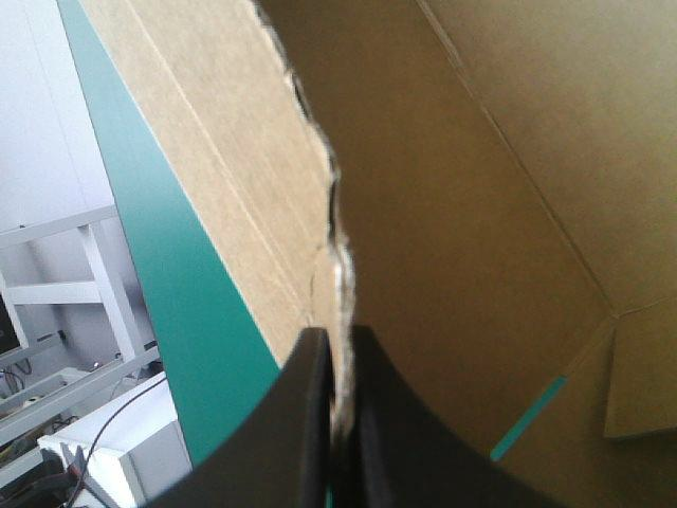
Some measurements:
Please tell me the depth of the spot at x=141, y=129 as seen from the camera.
About 47.5 centimetres.
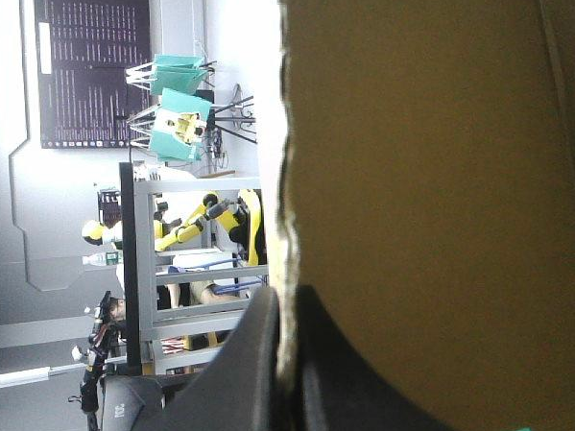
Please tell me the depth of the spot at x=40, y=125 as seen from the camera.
About 482.7 centimetres.
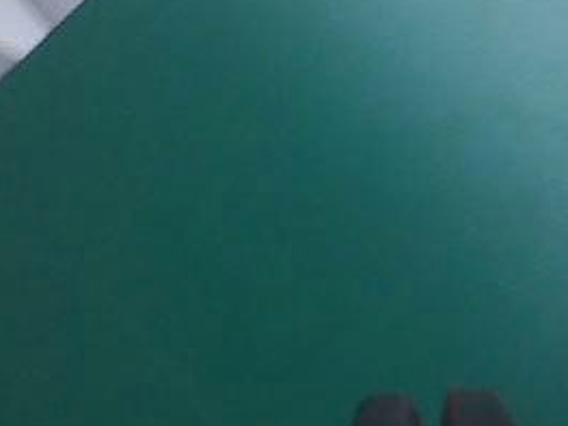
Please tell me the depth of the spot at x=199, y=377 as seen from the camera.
About 53.3 centimetres.
